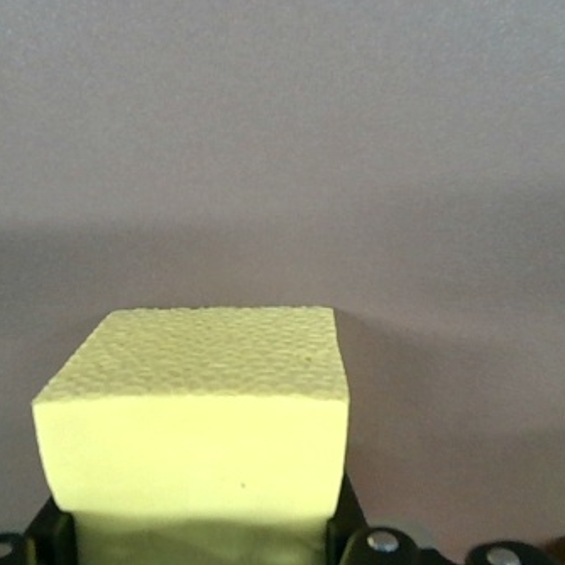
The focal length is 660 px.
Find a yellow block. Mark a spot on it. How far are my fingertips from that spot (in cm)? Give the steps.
Where the fingertips would meet: at (209, 481), depth ≈ 16.4 cm
Yellow block: at (190, 427), depth ≈ 11.8 cm
Forward = object depth - fingertip depth = 11.8 - 16.4 = -4.6 cm
Right of the fingertips ≈ 0.0 cm
Down from the fingertips ≈ -2.7 cm
Distance = √(forward² + right² + down²) = √((-4.6)² + 0.0² + (-2.7)²) = 5.3 cm
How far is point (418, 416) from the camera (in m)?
0.180
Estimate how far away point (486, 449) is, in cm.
18.0
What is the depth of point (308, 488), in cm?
12.0
